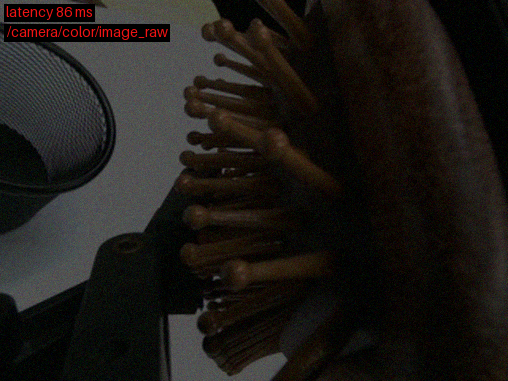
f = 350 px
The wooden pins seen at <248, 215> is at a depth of 3.1 inches.
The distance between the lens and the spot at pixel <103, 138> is 7.9 inches.
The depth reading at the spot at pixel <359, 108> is 2.3 inches.
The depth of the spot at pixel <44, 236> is 9.8 inches.
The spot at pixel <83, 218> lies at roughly 10.8 inches from the camera.
